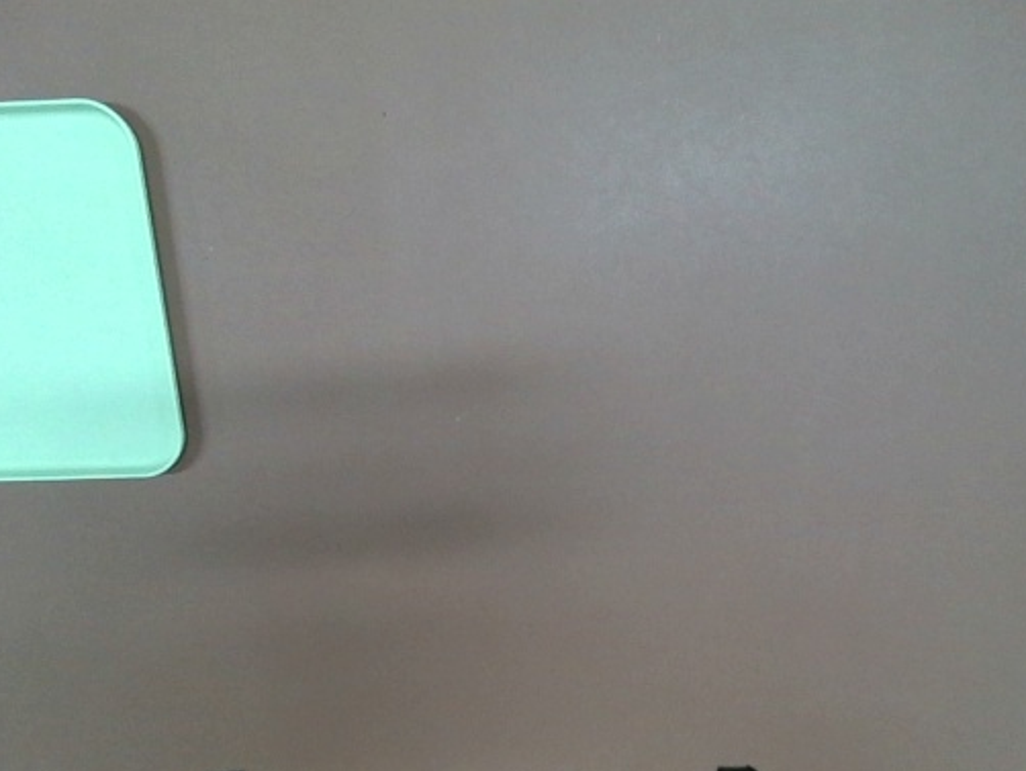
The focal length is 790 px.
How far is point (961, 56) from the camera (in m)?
0.510
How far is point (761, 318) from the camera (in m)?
0.563
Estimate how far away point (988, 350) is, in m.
0.562
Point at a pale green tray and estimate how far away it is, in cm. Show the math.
Position in the image: (25, 354)
Endpoints: (21, 104), (31, 480)
Size in pixels = √((31 − 21)² + (480 − 104)²) = 376 px
Actual size ≈ 27.3 cm
Distance from the camera = focal length × actual size ÷ size in pixels = 790 × 27.3 ÷ 376 = 57.4 cm
